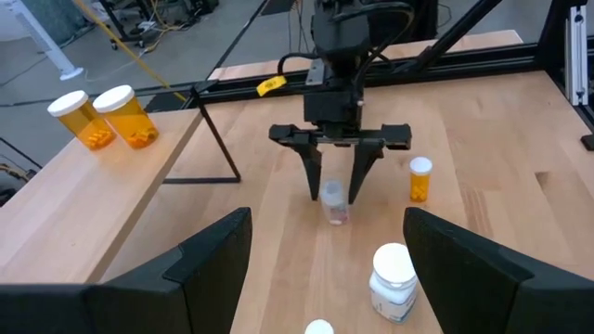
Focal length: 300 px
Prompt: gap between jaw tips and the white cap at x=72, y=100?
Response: Roughly 39.1 centimeters

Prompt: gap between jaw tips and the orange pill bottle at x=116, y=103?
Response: Roughly 31.9 centimeters

